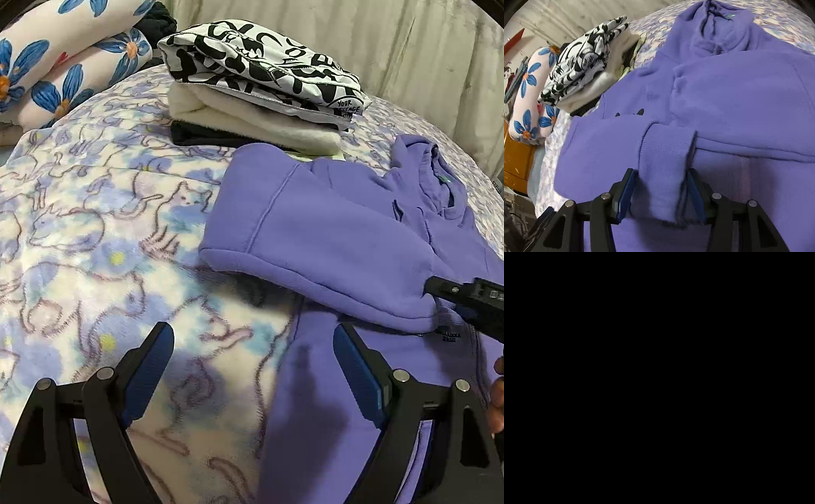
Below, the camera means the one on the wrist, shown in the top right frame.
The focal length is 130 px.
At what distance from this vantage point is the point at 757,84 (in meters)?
0.113

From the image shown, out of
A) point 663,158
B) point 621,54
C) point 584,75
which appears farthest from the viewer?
point 621,54

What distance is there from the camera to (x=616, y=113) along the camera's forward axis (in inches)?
8.17

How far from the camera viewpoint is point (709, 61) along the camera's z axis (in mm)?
156

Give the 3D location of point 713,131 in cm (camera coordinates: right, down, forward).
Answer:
(5.2, 0.5, 11.7)

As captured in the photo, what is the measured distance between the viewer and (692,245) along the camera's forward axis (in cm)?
7.1

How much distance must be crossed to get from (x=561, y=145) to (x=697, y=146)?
1.456 feet

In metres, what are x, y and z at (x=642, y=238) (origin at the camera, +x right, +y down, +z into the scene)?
(-0.018, 0.115, 0.093)

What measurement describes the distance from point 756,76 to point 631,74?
0.224 m

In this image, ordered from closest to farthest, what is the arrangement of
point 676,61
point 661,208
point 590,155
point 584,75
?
point 661,208, point 590,155, point 676,61, point 584,75

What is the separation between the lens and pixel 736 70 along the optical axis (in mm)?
132

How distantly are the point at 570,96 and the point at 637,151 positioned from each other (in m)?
0.312

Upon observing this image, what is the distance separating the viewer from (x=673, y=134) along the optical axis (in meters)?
0.122

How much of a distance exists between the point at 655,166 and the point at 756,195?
0.313ft

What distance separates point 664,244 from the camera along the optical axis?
0.267ft

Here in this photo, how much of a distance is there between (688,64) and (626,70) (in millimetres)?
168

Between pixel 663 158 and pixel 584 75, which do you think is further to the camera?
pixel 584 75

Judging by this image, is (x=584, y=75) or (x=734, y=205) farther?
(x=584, y=75)

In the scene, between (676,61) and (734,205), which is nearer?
(734,205)

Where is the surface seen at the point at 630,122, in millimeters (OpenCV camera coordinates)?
(-34, -5, 150)

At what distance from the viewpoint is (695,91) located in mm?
145

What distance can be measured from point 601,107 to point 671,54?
0.559ft

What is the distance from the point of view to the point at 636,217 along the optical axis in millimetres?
110
